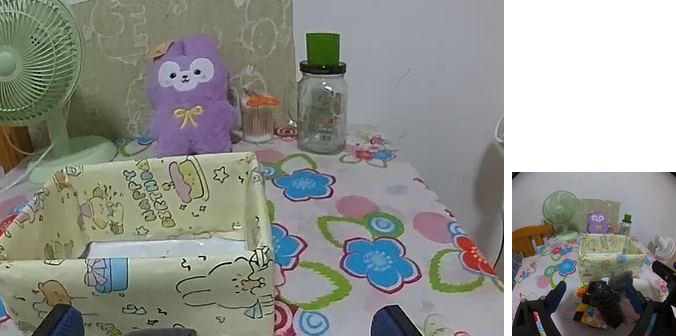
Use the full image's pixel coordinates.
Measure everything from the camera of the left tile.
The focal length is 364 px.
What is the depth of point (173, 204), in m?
0.344
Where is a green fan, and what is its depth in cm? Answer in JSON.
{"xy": [17, 68], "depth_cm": 41.1}
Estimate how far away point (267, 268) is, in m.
0.202
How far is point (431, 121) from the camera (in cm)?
64.8
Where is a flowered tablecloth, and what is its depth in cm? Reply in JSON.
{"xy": [377, 256], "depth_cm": 33.4}
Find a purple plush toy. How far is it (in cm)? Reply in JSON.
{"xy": [191, 98], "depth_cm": 53.8}
